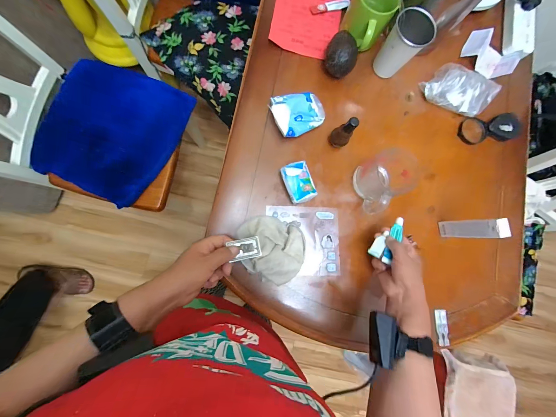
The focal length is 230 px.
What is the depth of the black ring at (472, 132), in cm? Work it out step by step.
Opposite edges: (457, 132), (487, 132)
Physical size ≈ 7.1 cm
Apparent size = 487 − 457 = 30 px
Depth = focal length × physical size ÷ apparent size = 230 × 7.1 ÷ 30 = 54.4 cm
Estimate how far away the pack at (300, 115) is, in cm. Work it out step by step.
Opposite edges: (271, 113), (325, 113)
Physical size ≈ 11.2 cm
Apparent size = 325 − 271 = 54 px
Depth = focal length × physical size ÷ apparent size = 230 × 11.2 ÷ 54 = 47.7 cm
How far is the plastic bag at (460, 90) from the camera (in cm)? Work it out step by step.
Opposite edges: (421, 82), (484, 110)
Physical size ≈ 15.3 cm
Apparent size = √((484 − 421)² + (110 − 82)²) = 69 px
Depth = focal length × physical size ÷ apparent size = 230 × 15.3 ÷ 69 = 51.0 cm
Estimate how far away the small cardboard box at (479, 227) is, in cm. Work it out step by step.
Opposite edges: (439, 231), (510, 228)
Physical size ≈ 13.7 cm
Apparent size = √((510 − 439)² + (231 − 228)²) = 71 px
Depth = focal length × physical size ÷ apparent size = 230 × 13.7 ÷ 71 = 44.4 cm
